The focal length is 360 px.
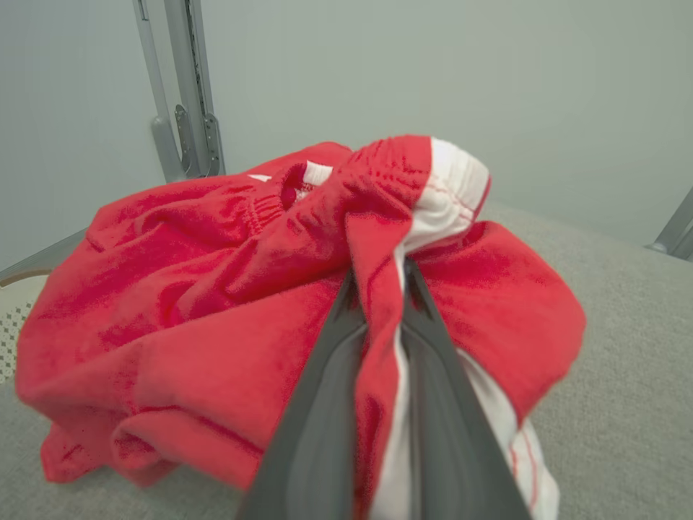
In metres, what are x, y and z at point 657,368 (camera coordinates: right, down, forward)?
(0.195, 0.069, 0.204)

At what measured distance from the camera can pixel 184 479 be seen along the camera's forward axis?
0.529ft

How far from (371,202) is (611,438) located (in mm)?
188

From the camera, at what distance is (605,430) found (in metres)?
0.175

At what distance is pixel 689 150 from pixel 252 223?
660 mm

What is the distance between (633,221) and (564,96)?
0.252 meters

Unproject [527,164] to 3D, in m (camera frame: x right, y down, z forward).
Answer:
(0.323, -0.171, 0.599)

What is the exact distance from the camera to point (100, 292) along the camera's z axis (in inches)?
6.61

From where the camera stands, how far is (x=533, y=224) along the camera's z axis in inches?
13.30

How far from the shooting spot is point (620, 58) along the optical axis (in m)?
0.461

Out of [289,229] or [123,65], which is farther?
[123,65]

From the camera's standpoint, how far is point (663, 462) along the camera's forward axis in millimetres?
162

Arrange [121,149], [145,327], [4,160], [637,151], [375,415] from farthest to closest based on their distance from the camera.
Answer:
[121,149] → [4,160] → [637,151] → [145,327] → [375,415]

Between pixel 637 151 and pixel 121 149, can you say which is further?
pixel 121 149

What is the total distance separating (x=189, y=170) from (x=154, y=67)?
0.251m

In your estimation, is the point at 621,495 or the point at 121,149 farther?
the point at 121,149

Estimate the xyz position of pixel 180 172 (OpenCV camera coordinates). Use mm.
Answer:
(-402, -212, 876)

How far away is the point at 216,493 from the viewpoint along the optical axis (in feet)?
0.516

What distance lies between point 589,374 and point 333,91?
659 mm

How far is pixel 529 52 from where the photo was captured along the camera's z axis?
0.508 meters

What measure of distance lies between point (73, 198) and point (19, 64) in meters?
0.237

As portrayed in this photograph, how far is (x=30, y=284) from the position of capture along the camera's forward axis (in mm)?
555

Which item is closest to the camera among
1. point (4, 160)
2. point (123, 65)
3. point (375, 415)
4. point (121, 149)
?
point (375, 415)
